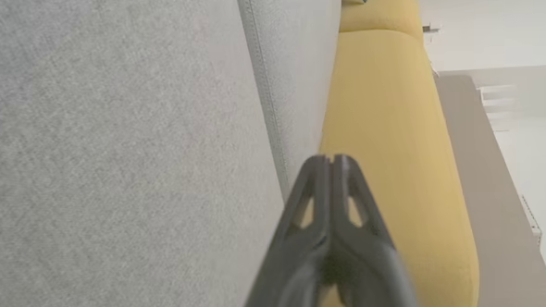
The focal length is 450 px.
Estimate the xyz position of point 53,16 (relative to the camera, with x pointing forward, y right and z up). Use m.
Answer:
(0.182, -0.085, 0.054)

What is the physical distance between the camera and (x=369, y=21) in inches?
68.33

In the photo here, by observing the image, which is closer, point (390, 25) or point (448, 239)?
point (448, 239)

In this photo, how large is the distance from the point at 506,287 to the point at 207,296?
99.1 centimetres

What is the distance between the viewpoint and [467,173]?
1.41 m

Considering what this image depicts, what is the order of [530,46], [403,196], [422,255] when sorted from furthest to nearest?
1. [530,46]
2. [403,196]
3. [422,255]

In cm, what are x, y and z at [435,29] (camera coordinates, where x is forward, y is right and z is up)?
(237.7, 89.3, 68.7)

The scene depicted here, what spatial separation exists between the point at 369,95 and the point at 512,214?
534 mm

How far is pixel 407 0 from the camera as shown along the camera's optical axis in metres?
1.92

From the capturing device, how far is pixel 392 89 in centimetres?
128.2

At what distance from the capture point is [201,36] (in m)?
0.31

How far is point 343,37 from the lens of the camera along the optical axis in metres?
1.65

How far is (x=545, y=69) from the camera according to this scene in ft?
6.15

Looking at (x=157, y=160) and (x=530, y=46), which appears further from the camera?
(x=530, y=46)

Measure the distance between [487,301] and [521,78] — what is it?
4.223ft

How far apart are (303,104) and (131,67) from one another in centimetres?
56.6

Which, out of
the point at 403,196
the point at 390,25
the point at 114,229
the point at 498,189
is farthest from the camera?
the point at 390,25

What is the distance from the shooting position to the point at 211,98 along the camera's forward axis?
322 millimetres

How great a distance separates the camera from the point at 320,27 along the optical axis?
94.0cm

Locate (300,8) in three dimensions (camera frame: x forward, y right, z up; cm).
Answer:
(73.7, 4.5, 24.0)

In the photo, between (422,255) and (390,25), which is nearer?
(422,255)

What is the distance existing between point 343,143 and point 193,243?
82.4 cm

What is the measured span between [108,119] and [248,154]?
7.62 inches
